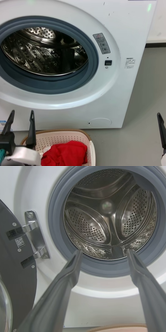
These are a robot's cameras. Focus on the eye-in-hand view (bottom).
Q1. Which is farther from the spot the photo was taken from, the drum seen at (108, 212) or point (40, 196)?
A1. I think the drum seen at (108, 212).

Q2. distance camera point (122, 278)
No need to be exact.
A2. The camera is 38 cm from point (122, 278).

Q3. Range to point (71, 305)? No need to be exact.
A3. 46 cm or so.

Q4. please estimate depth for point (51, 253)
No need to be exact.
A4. I'd say 38 cm.

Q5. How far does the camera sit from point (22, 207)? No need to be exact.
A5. Looks like 31 cm.

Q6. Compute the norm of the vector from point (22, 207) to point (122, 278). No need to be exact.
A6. approx 36 cm

